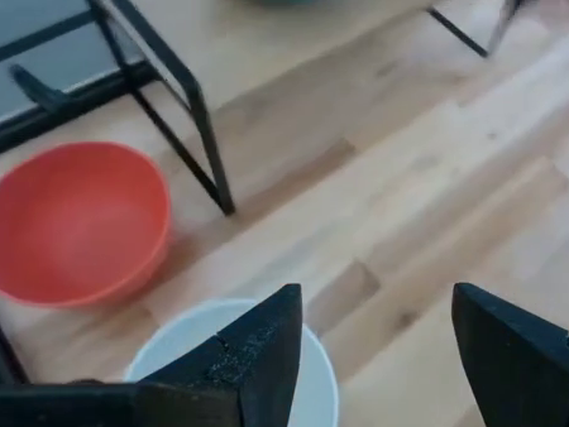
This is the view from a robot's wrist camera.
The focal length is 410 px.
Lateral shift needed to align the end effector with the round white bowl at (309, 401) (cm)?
left by 3.6 cm

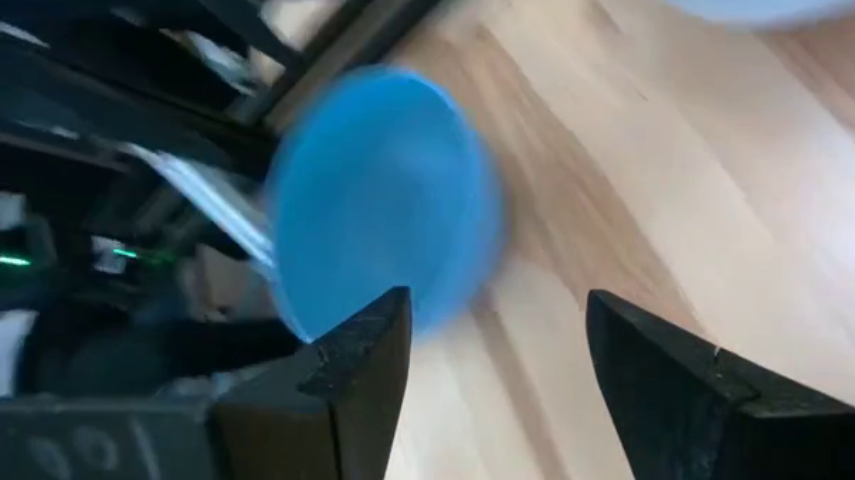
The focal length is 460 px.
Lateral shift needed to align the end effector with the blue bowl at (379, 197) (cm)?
left by 6.3 cm

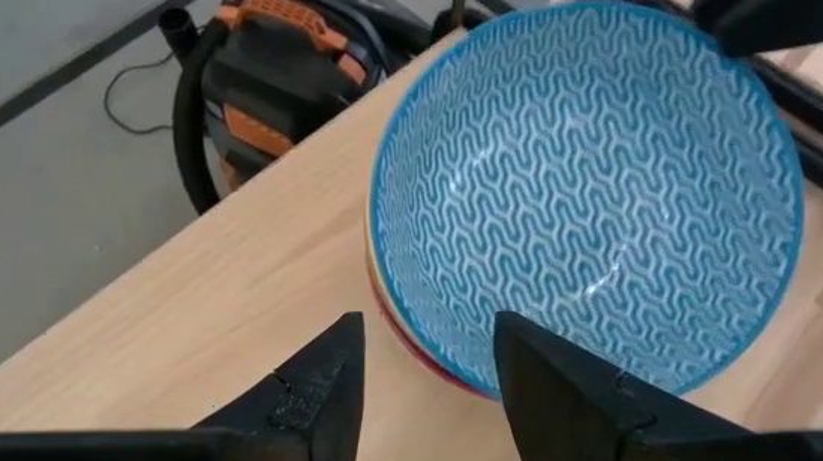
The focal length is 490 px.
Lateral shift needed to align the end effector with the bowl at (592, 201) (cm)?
right by 6.0 cm

